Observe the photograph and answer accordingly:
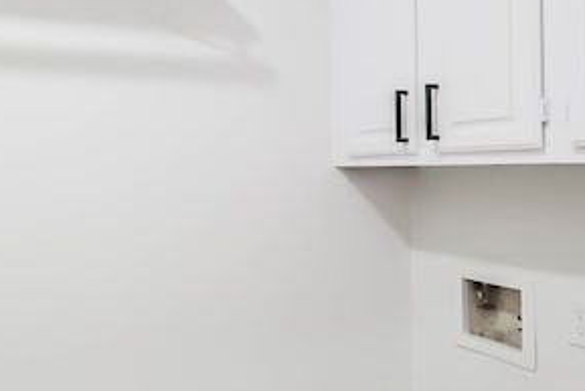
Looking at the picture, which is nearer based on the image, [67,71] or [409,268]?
[67,71]

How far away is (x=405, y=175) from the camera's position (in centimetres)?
212

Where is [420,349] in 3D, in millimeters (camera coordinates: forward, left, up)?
(2124, -463, -555)

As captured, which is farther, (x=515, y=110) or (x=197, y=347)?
(x=197, y=347)

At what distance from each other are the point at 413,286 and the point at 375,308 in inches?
6.9

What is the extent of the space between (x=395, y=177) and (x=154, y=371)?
106 cm

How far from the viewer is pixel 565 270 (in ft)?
5.26

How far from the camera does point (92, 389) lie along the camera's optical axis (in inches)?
64.2

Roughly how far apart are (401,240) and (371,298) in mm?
245

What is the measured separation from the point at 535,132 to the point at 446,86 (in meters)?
0.31

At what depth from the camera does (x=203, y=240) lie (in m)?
1.76

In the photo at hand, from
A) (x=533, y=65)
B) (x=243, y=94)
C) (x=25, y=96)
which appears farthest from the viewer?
(x=243, y=94)

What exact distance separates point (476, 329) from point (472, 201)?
42 centimetres

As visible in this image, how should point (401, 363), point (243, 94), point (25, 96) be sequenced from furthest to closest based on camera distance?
point (401, 363)
point (243, 94)
point (25, 96)

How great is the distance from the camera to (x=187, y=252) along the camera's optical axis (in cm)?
174

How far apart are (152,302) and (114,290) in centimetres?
12

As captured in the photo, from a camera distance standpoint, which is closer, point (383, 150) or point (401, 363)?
point (383, 150)

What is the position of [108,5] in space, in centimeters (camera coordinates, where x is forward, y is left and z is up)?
(159, 53, 55)

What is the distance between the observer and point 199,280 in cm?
176

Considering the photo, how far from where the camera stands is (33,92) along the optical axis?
4.98ft

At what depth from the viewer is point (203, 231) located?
5.79 ft

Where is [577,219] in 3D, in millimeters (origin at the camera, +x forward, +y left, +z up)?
(1567, -771, -61)

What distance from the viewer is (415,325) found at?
2.13 meters
